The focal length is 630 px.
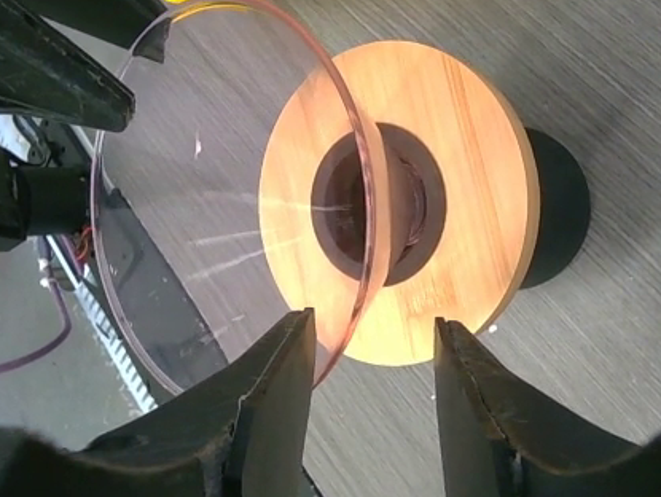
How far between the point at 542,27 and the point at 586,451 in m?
0.334

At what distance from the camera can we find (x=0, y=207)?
517 millimetres

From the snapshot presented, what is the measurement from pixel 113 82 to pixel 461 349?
0.124m

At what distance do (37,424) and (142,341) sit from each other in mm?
593

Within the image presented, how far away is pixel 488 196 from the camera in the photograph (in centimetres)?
20.3

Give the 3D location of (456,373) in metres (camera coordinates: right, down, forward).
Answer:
(0.021, 0.021, 0.105)

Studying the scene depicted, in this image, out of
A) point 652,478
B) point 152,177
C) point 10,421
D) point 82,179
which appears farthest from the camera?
point 10,421

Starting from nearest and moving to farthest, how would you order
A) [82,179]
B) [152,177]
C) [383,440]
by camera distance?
1. [152,177]
2. [383,440]
3. [82,179]

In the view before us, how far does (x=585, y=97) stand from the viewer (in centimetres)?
31.7

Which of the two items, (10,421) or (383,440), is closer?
(383,440)

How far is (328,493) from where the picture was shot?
44.6 cm

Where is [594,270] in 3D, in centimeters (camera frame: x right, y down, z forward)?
(14.0, 1.1, 31.9)

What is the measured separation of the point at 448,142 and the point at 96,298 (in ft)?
1.607

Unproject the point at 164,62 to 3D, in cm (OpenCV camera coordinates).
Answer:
(-5.0, -5.6, 19.4)

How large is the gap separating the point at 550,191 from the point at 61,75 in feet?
0.780

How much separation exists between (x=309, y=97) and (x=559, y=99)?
166 millimetres

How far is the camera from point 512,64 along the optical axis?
34.1cm

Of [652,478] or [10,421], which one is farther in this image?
[10,421]

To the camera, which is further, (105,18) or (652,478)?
(105,18)

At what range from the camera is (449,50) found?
1.196ft

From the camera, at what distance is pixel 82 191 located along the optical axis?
586 millimetres

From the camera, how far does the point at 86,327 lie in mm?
628

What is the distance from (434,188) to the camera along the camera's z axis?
0.216 meters
